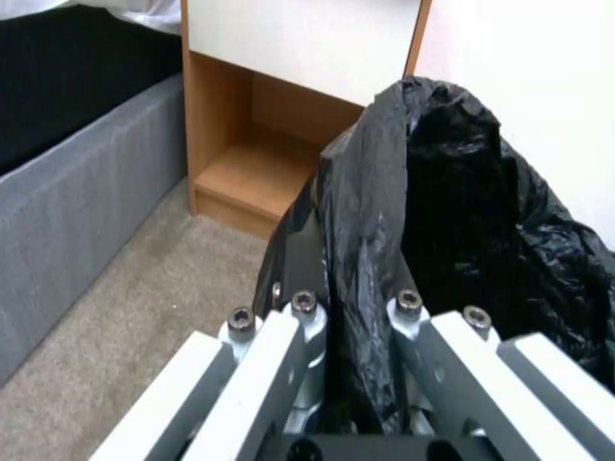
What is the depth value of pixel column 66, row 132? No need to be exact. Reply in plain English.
The distance from the camera to pixel column 66, row 132 is 0.47 metres.

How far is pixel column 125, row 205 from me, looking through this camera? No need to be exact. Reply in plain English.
Relative to the camera, pixel column 125, row 205 sits at a depth of 0.58 metres.

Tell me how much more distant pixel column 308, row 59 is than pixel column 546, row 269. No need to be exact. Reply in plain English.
How much farther pixel column 308, row 59 is than pixel column 546, row 269 from the camera: 0.30 metres.

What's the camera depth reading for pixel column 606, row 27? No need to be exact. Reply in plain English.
The distance from the camera to pixel column 606, row 27 comes out to 0.64 metres.

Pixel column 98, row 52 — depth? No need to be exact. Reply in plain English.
Measured from the camera, pixel column 98, row 52 is 0.49 metres away.

